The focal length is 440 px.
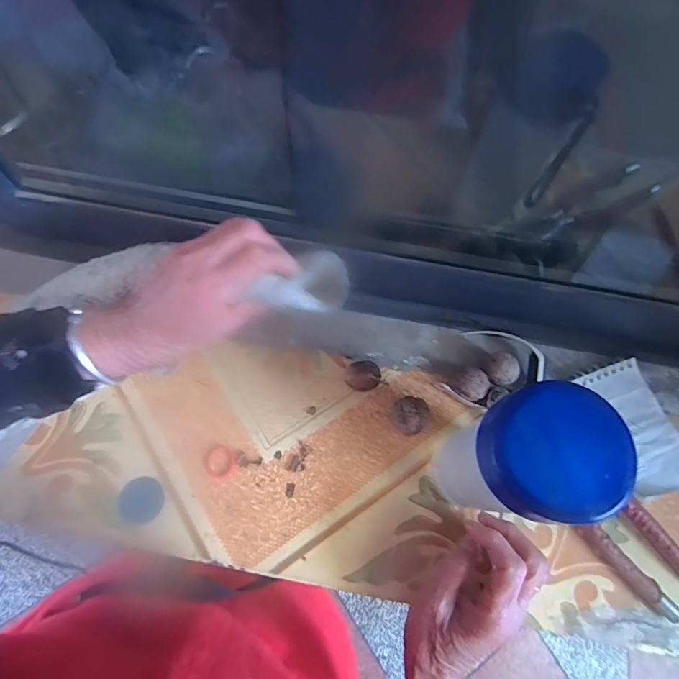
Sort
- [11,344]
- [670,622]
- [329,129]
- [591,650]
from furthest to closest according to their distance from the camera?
[591,650] > [329,129] > [670,622] > [11,344]

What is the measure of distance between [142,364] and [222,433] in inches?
5.03

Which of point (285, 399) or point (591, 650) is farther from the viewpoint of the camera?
point (591, 650)

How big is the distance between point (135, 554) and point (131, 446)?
0.092 m

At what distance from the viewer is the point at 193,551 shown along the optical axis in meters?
0.379

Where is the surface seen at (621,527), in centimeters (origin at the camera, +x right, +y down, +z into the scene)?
(26.1, 17.4, 40.4)

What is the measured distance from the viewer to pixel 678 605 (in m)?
0.374

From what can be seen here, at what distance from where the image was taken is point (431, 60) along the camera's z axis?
0.635 metres

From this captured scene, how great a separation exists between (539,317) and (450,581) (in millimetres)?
250

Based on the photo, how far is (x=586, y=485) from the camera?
0.757 ft

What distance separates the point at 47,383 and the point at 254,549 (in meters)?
0.221

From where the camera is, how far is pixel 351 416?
42.3 cm

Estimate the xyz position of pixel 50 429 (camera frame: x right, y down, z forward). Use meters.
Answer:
(-0.272, 0.084, 0.409)

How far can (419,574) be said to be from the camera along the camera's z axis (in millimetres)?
376

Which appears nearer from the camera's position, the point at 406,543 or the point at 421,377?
the point at 406,543

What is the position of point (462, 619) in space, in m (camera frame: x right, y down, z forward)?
(0.089, 0.204, 0.317)

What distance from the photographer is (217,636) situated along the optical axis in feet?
0.923

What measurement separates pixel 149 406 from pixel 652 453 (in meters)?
0.486

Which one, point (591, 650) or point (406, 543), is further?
point (591, 650)

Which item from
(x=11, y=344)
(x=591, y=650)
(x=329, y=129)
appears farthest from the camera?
(x=591, y=650)

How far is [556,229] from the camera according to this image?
48.8cm

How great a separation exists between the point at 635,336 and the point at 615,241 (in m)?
0.146

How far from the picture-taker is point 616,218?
1.717 feet
